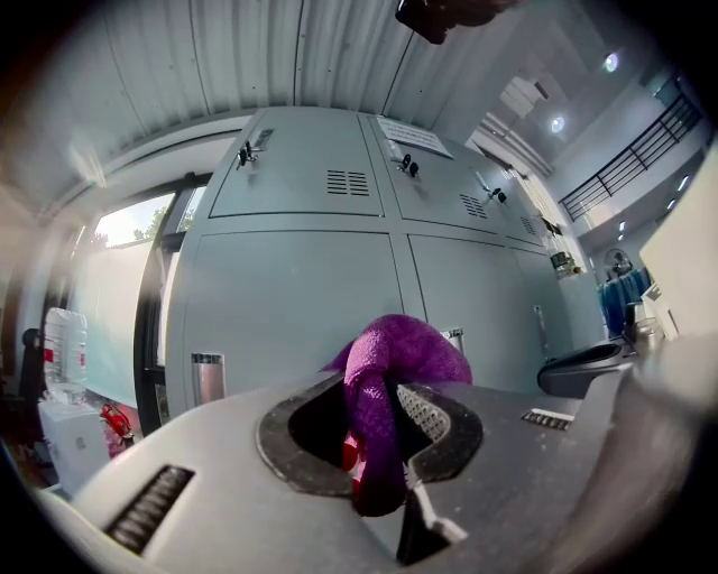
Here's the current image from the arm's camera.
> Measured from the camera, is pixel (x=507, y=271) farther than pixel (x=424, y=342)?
yes
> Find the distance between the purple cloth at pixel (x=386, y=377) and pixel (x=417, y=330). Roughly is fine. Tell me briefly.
37 mm or so.
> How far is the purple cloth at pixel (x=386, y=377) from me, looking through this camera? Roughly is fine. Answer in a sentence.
It's 92 mm away.
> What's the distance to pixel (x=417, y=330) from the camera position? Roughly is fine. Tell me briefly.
108 mm.
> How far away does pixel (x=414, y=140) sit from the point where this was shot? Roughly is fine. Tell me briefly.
368 mm, roughly.
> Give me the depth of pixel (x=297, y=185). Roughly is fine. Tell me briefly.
Approximately 226 mm.
